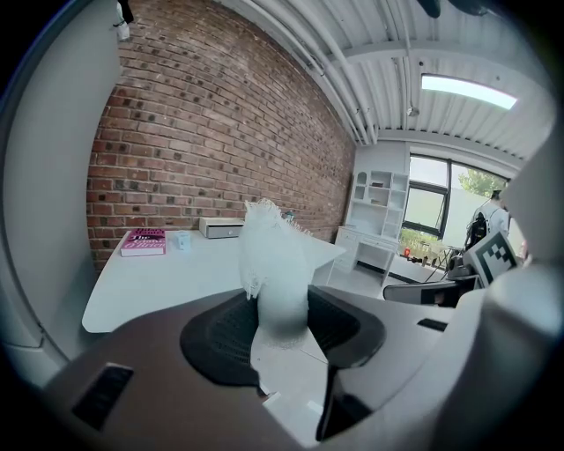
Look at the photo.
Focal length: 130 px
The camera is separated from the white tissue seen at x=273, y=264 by 3 inches.
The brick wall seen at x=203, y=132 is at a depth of 24 inches.
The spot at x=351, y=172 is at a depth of 100 inches.
